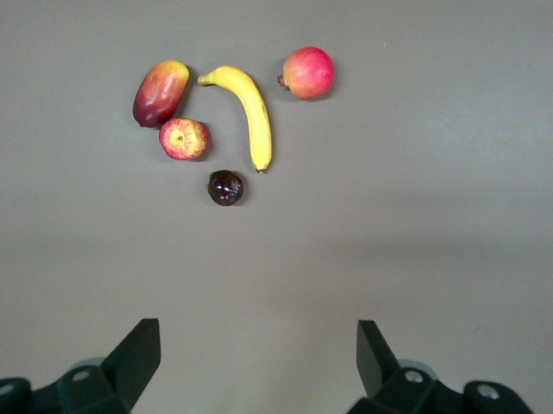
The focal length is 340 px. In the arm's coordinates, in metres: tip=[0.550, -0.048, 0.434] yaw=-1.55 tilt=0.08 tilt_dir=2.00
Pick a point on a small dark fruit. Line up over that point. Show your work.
Small dark fruit: pixel (225, 187)
Spot straight below the gripper: (292, 215)
Error right in the image ≈ -0.105 m
Error up in the image ≈ 0.055 m
Image right, in the arm's axes = (cos(yaw), sin(yaw)) = (cos(-1.55), sin(-1.55)) = (0.021, -1.000)
Image up, in the arm's axes = (-sin(yaw), cos(yaw)) = (1.000, 0.021)
Move = error right × image right + error up × image up = -0.105 × (0.021, -1.000) + 0.055 × (1.000, 0.021) = (0.053, 0.106) m
Goal = tip + move = (0.550, -0.048) + (0.053, 0.106) = (0.603, 0.058) m
Length of the move = √(0.053² + 0.106²) = 0.119 m
Lined up before moving (within 0.02 m)? 0.119 ≥ 0.02, so no
